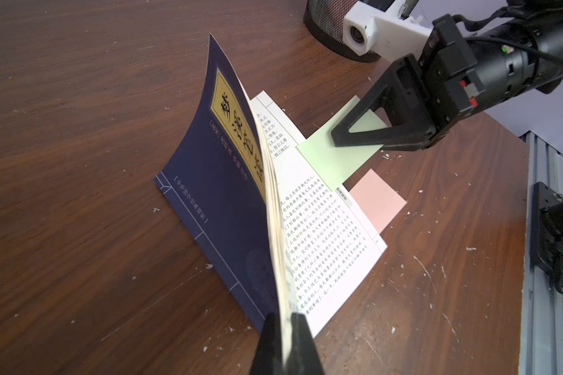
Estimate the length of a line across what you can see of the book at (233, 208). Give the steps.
Real size ≈ 12.6 cm
Edges: (194, 240), (302, 155)
Size in the image = √((302 - 194)² + (240 - 155)²) = 137 px
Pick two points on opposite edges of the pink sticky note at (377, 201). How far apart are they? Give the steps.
Real size ≈ 5.6 cm
Edges: (357, 183), (393, 217)
Size in the image = √((393 - 357)² + (217 - 183)²) = 50 px
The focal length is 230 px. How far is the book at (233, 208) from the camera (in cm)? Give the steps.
Depth = focal length × real size / size in the image = 230 × 12.6 / 137 = 21.2 cm
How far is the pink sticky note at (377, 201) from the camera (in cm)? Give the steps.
Depth = focal length × real size / size in the image = 230 × 5.6 / 50 = 25.8 cm
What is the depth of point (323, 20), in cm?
40.9
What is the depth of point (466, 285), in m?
0.253
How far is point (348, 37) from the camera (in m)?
0.230
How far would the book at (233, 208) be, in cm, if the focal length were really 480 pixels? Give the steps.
Depth = focal length × real size / size in the image = 480 × 12.6 / 137 = 44.1 cm
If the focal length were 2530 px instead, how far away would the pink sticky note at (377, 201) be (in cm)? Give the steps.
Depth = focal length × real size / size in the image = 2530 × 5.6 / 50 = 283.4 cm
